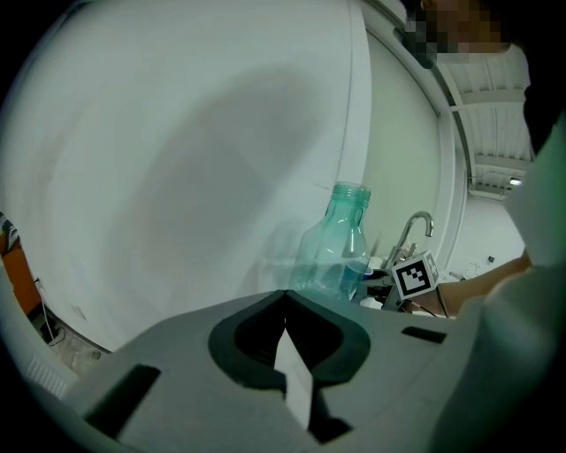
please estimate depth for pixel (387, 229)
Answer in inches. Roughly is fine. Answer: 26 in
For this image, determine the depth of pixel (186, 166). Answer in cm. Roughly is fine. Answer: 22 cm
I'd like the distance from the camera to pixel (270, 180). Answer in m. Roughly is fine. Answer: 0.27 m
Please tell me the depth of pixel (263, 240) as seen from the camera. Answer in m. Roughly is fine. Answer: 0.30 m
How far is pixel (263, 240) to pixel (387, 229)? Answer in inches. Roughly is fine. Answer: 30 in
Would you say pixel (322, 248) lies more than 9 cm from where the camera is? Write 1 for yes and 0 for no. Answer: 1
